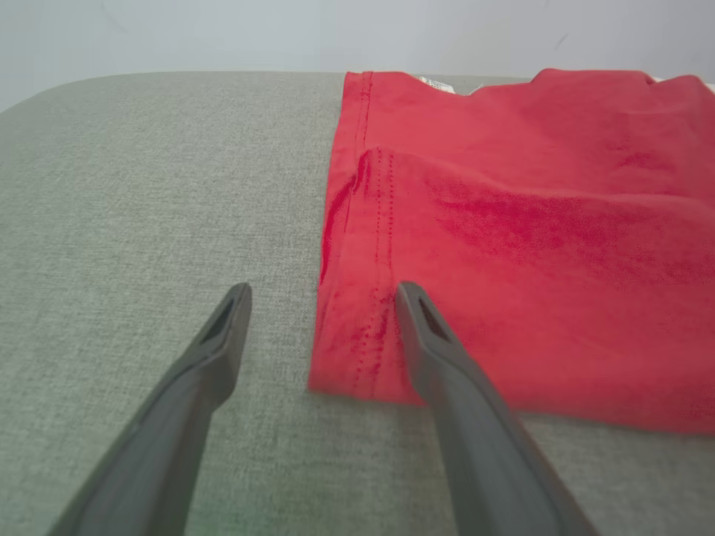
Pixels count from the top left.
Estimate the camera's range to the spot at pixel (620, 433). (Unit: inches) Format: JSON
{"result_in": 4.4}
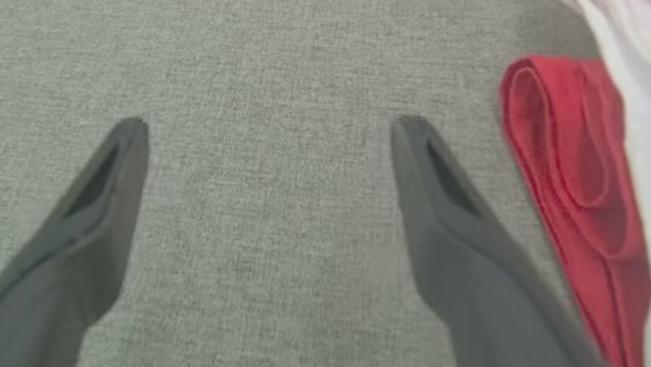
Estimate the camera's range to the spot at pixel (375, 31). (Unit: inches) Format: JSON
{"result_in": 9.2}
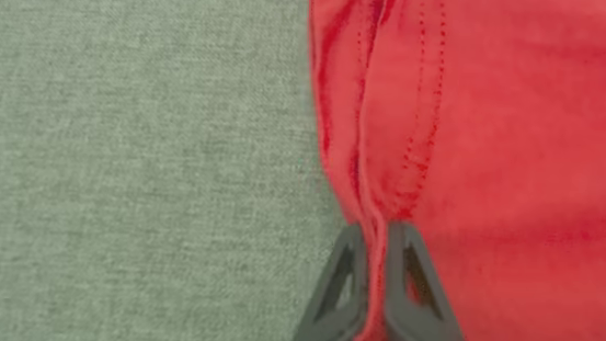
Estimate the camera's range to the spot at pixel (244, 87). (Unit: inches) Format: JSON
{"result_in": 5.7}
